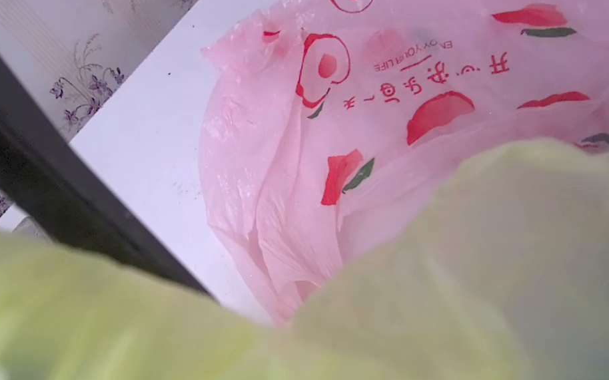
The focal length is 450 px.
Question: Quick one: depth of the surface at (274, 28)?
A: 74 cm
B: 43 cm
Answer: B: 43 cm

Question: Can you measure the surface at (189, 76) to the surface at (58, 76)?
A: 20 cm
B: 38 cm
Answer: A: 20 cm

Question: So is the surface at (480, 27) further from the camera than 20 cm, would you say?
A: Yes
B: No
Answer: A: Yes

